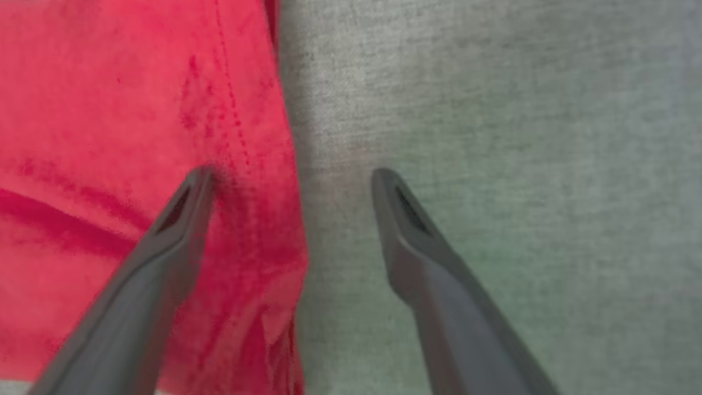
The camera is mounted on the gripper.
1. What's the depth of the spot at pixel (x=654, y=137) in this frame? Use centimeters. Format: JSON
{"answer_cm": 10.1}
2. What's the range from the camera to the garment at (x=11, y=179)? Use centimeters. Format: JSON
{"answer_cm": 11.1}
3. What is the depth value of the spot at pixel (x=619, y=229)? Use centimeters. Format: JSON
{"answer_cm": 10.6}
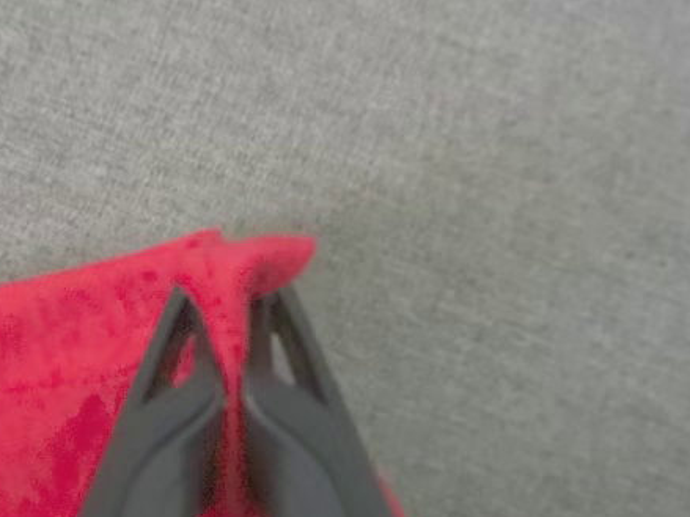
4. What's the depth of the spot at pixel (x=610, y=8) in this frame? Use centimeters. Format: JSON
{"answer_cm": 18.7}
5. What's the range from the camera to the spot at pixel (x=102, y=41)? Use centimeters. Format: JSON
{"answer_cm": 16.0}
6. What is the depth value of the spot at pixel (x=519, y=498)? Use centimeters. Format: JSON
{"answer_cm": 15.8}
